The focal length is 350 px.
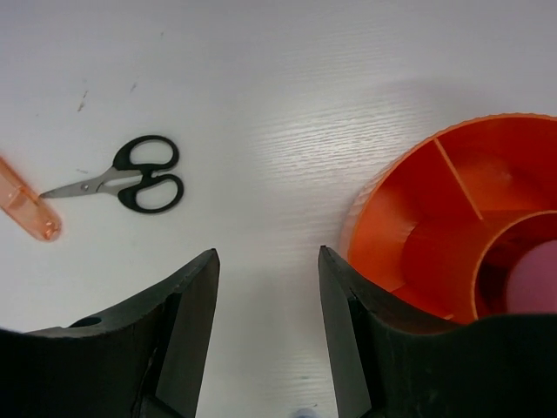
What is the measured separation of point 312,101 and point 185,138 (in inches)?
3.84

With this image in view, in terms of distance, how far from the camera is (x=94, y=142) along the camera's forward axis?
0.262m

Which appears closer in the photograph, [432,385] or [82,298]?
[432,385]

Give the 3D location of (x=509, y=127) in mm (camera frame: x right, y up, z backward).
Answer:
(107, 39, -159)

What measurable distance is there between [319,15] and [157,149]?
6.12 inches

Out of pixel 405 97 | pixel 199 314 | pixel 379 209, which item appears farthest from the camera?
pixel 405 97

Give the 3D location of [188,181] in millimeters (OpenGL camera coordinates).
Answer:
(-68, 22, -256)

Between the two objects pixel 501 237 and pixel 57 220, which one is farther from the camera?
pixel 57 220

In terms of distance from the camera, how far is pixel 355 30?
0.812ft

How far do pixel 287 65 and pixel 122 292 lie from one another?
209 mm

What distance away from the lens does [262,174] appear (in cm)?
25.1

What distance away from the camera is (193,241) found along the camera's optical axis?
0.255 meters

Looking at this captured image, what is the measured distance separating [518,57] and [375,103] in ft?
0.340

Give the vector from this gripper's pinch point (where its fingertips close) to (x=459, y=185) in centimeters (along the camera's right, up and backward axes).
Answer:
(8.4, 3.1, -0.1)

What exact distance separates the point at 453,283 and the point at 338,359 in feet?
0.226

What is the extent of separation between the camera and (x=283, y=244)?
0.818 feet

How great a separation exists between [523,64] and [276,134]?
180 mm

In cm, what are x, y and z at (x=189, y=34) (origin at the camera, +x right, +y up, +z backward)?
(-6.8, 13.3, -25.7)

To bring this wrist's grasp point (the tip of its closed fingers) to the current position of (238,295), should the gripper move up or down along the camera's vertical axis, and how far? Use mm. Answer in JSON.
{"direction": "down", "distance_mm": 42}

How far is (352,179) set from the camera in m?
0.246

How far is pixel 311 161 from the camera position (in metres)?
0.249

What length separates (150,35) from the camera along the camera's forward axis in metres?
0.259

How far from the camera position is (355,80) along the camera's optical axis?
24.7 cm

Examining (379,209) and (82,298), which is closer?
(379,209)

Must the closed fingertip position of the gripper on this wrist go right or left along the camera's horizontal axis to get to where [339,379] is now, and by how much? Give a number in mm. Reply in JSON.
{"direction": "right", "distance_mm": 22}

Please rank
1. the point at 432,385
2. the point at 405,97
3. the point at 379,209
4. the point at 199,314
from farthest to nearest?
the point at 405,97 → the point at 379,209 → the point at 199,314 → the point at 432,385

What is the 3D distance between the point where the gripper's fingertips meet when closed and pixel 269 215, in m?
0.103
